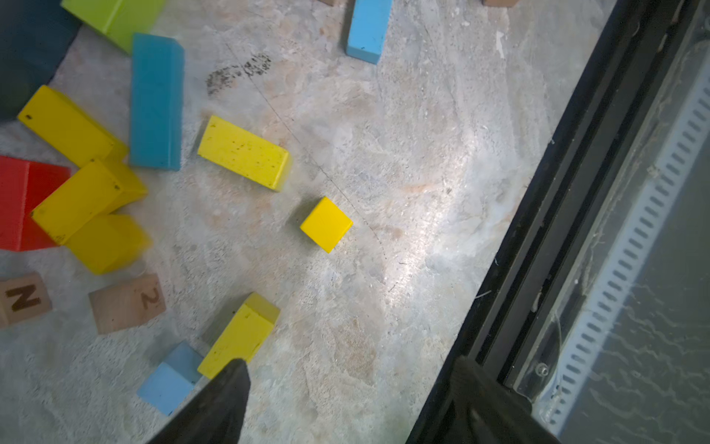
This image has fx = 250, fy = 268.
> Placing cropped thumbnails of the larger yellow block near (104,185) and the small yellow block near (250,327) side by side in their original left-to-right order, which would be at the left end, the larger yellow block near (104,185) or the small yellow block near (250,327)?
The larger yellow block.
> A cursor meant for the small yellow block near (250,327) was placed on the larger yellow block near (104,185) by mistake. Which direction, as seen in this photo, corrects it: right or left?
Right.
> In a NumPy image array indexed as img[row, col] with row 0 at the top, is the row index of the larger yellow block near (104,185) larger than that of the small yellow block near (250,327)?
No.
